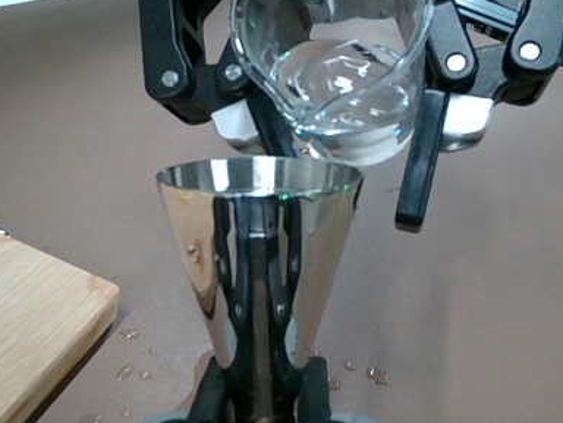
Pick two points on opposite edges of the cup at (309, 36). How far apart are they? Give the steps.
Physical span ~ 5.7 cm
Edges: (231, 27), (423, 51)
Span in the image = sqrt((423 - 231)**2 + (51 - 27)**2) = 193 px
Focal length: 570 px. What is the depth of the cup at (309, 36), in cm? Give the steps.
Depth = focal length * physical span / span in the image = 570 * 5.7 / 193 = 16.8 cm
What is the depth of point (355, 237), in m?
0.370
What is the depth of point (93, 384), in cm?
22.3
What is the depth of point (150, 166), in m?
0.371
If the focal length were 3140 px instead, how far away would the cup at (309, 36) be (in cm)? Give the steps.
Depth = focal length * physical span / span in the image = 3140 * 5.7 / 193 = 92.7 cm
